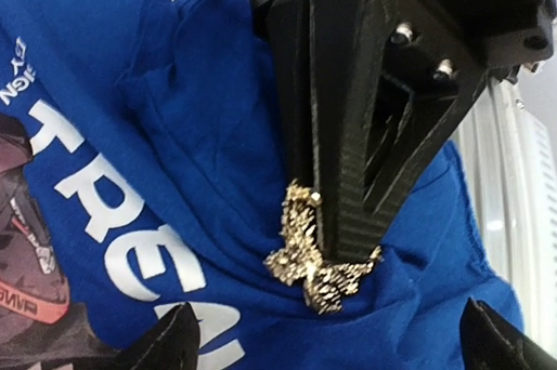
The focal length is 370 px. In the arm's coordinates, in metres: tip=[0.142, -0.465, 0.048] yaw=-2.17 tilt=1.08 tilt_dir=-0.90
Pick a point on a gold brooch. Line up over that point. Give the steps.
Gold brooch: pixel (327, 281)
Spot straight below the gripper: (288, 330)
Gap right in the image ≈ -0.002 m
Gap up in the image ≈ 0.013 m
Image right, in the arm's axes = (cos(yaw), sin(yaw)) = (cos(-2.17), sin(-2.17)) = (-0.564, -0.826)
Image up, in the arm's axes = (-sin(yaw), cos(yaw)) = (0.826, -0.564)
Move = gap right × image right + gap up × image up = -0.002 × (-0.564, -0.826) + 0.013 × (0.826, -0.564) = (0.012, -0.006) m
Goal = tip + move = (0.142, -0.465) + (0.012, -0.006) = (0.154, -0.471) m
Distance to move = √(0.012² + (-0.006)²) = 0.013 m
Already lined up (within 0.02 m)? 0.013 < 0.02, so yes
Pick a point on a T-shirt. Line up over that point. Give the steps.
T-shirt: pixel (130, 175)
Spot straight below the gripper: (288, 330)
Gap right in the image ≈ -0.062 m
Gap up in the image ≈ 0.047 m
Image right, in the arm's axes = (cos(yaw), sin(yaw)) = (cos(-2.17), sin(-2.17)) = (-0.564, -0.826)
Image up, in the arm's axes = (-sin(yaw), cos(yaw)) = (0.826, -0.564)
Move = gap right × image right + gap up × image up = -0.062 × (-0.564, -0.826) + 0.047 × (0.826, -0.564) = (0.074, 0.025) m
Goal = tip + move = (0.142, -0.465) + (0.074, 0.025) = (0.216, -0.440) m
Distance to move = √(0.074² + 0.025²) = 0.078 m
Already lined up (within 0.02 m)? 0.078 ≥ 0.02, so no
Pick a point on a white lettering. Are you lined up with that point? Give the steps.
White lettering: pixel (104, 216)
Spot straight below the gripper: (288, 330)
Gap right in the image ≈ -0.068 m
Gap up in the image ≈ 0.031 m
Image right, in the arm's axes = (cos(yaw), sin(yaw)) = (cos(-2.17), sin(-2.17)) = (-0.564, -0.826)
Image up, in the arm's axes = (-sin(yaw), cos(yaw)) = (0.826, -0.564)
Move = gap right × image right + gap up × image up = -0.068 × (-0.564, -0.826) + 0.031 × (0.826, -0.564) = (0.064, 0.039) m
Goal = tip + move = (0.142, -0.465) + (0.064, 0.039) = (0.206, -0.426) m
Distance to move = √(0.064² + 0.039²) = 0.075 m
Lined up (within 0.02 m)? 0.075 ≥ 0.02, so no
